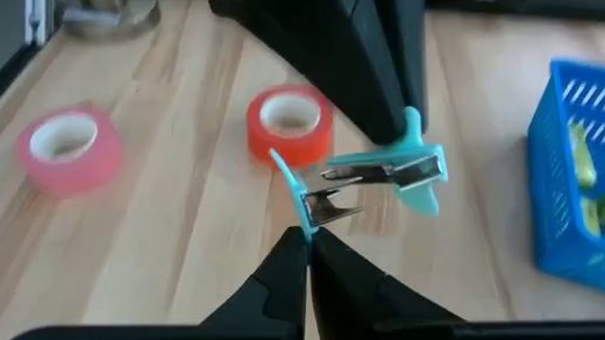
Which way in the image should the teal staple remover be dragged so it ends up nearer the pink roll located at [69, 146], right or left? left
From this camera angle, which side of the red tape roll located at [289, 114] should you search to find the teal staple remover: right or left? right
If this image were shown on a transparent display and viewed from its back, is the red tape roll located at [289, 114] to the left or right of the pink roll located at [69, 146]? left
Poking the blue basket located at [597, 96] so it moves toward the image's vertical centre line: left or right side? right
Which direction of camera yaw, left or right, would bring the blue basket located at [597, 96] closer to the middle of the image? right
